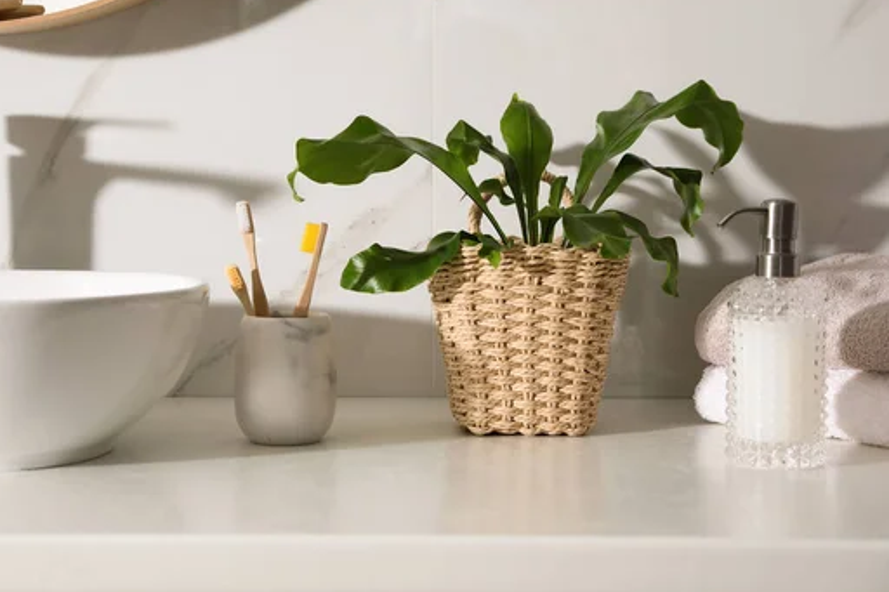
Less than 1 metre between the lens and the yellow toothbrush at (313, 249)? No
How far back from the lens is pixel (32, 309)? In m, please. About 1.14 metres
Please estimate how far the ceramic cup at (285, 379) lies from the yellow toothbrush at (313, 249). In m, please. About 0.11 metres
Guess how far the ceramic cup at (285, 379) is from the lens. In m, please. About 1.29 metres
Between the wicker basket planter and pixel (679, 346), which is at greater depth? Pixel (679, 346)
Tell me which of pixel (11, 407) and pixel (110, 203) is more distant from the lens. Pixel (110, 203)
